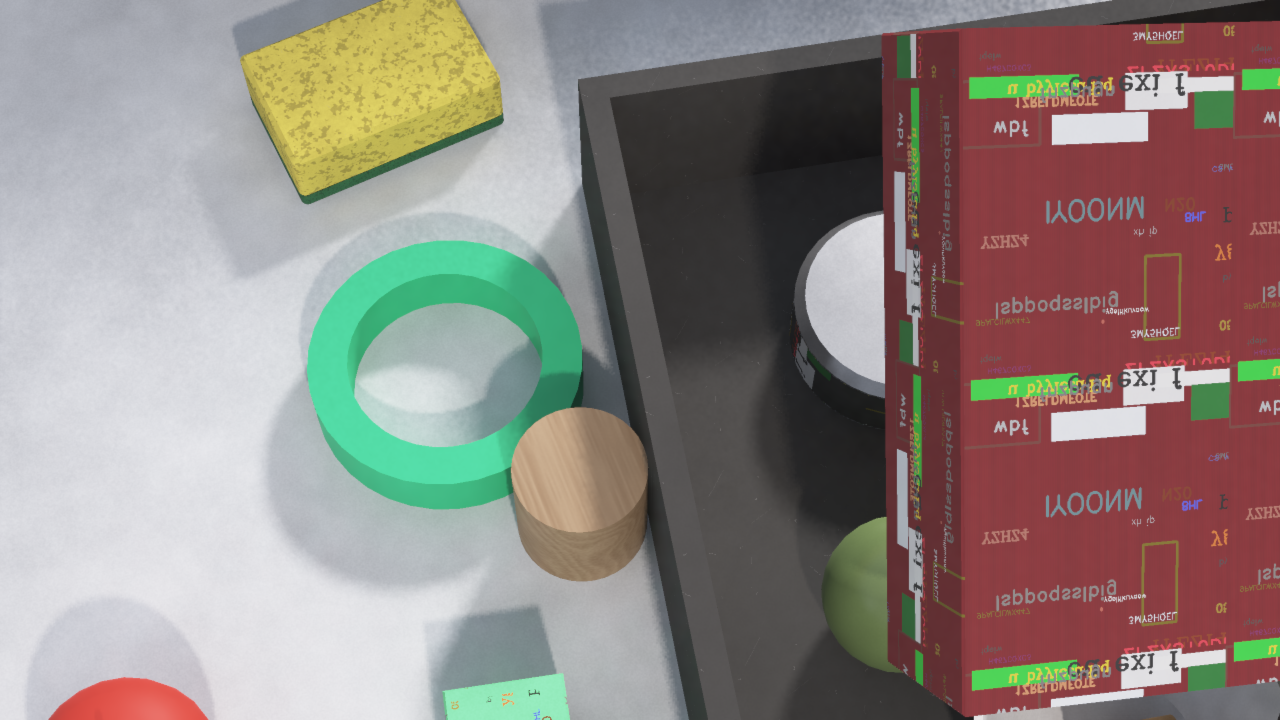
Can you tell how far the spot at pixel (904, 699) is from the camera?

The depth is 29.9 in.

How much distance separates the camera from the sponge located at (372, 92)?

About 33.3 in.

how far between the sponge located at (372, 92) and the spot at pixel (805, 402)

About 8.6 in apart.

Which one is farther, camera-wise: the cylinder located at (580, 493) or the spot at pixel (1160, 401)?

Probably the cylinder located at (580, 493).

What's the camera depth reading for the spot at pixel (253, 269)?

33.3 in or so.

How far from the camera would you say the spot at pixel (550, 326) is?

Maybe 31.8 in.

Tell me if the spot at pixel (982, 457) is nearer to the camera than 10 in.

No

